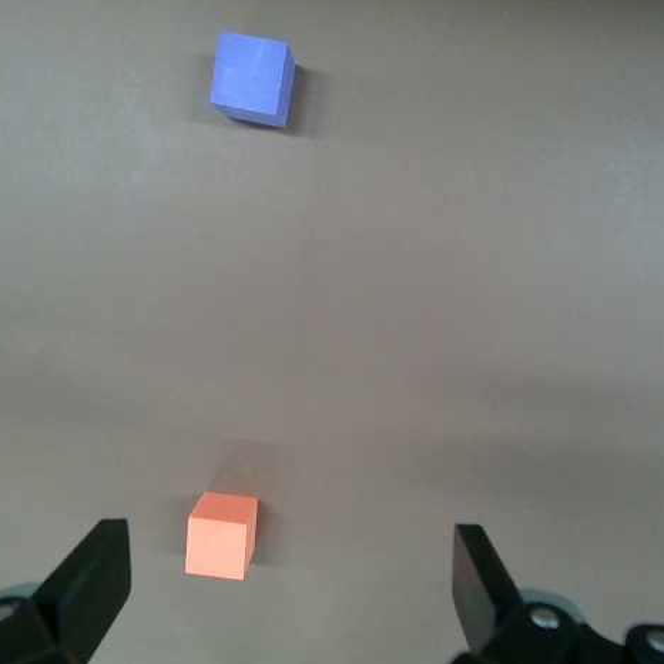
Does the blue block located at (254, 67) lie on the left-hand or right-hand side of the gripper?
The blue block located at (254, 67)? left.

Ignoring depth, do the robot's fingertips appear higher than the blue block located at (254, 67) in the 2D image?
No.

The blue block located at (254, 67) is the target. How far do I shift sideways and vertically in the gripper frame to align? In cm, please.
Shift 5.3 cm left and 25.0 cm up.

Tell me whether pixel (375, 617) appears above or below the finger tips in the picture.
Pixel (375, 617) appears below the finger tips in the picture.

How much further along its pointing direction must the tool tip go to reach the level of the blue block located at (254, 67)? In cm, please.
About 33.9 cm along the axis.

